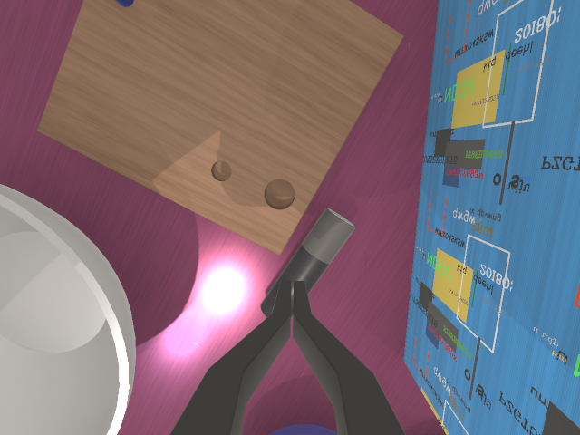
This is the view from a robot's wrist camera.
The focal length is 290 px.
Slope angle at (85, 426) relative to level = 60°
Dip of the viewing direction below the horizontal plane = 78°
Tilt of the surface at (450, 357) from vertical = 0°
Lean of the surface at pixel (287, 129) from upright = 90°
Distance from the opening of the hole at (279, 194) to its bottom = 7 mm
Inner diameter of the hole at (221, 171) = 10 mm
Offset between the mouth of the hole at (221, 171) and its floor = 5 mm
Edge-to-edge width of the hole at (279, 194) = 15 mm
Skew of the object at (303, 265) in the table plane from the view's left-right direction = 57°
